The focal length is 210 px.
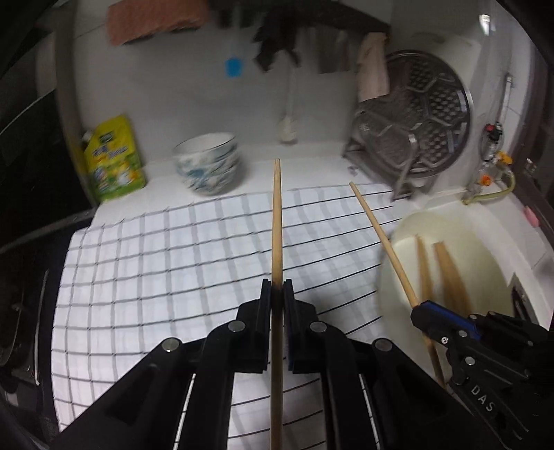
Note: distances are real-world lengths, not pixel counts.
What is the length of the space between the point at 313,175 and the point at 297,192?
0.423 feet

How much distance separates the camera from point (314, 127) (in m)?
0.498

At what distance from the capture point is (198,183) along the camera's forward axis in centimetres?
35.2

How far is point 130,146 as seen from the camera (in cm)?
34.6

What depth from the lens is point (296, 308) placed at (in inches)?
3.60

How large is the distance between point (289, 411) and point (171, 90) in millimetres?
552

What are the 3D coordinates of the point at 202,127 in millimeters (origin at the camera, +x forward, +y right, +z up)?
(406, -164, 230)

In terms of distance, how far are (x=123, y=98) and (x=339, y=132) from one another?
54.8 centimetres

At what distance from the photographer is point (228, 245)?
318 millimetres

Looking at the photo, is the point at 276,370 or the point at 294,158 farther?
the point at 294,158

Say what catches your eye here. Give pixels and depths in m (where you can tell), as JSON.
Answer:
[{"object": "metal steamer rack", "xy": [426, 117], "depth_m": 0.311}, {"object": "yellow-green pouch", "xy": [113, 159], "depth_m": 0.338}, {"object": "wooden chopstick", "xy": [276, 221], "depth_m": 0.153}, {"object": "cream bowl", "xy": [485, 242]}, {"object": "checked cloth", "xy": [155, 262], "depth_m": 0.282}]

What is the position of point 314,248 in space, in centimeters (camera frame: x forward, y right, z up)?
(33.1, 5.9, -2.6)

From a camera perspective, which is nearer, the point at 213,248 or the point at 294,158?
the point at 213,248

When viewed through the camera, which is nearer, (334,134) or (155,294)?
(155,294)

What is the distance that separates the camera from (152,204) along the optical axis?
0.375m

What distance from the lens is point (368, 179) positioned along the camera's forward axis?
0.502 metres

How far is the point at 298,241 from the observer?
1.108 ft

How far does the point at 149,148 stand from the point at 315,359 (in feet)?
1.627
